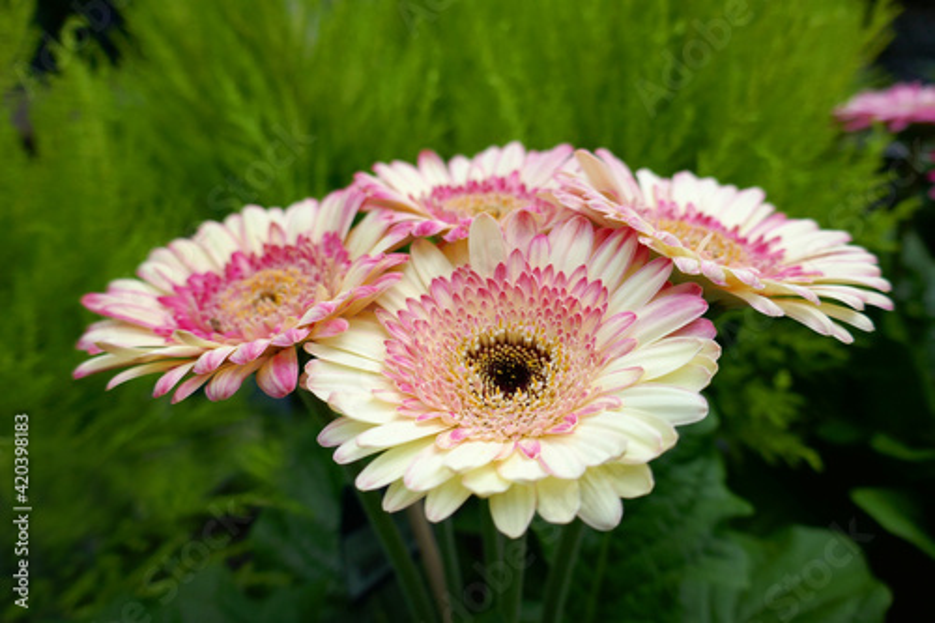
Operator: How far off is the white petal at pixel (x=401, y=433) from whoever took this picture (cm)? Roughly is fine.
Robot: 24 cm or so.
